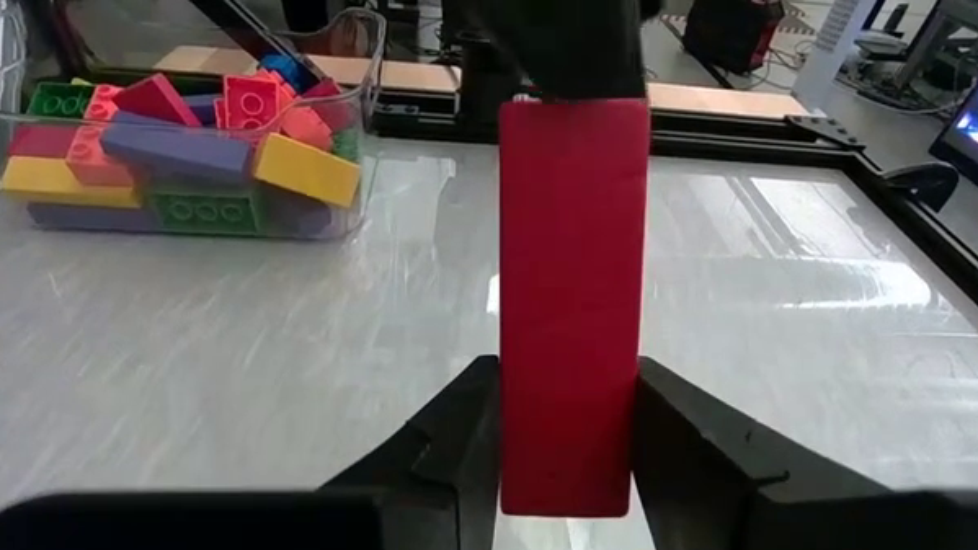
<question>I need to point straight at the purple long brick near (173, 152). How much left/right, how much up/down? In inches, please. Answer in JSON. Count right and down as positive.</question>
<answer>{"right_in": -8.0, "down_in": -0.9}</answer>
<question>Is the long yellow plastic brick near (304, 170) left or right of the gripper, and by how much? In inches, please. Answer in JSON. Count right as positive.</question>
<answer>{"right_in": -5.3}</answer>
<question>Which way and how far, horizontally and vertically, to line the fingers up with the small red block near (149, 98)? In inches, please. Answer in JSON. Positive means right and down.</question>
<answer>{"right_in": -8.8, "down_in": -2.1}</answer>
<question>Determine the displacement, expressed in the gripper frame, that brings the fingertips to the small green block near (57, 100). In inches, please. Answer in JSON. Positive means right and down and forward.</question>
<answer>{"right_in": -12.5, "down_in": -2.1, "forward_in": 11.4}</answer>
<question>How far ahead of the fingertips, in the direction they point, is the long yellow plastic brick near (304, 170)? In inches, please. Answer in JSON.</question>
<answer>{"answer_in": 9.5}</answer>
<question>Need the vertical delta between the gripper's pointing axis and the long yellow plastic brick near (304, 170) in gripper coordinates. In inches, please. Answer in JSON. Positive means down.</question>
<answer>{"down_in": -0.4}</answer>
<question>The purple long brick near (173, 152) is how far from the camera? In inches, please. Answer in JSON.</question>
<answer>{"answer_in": 12.1}</answer>
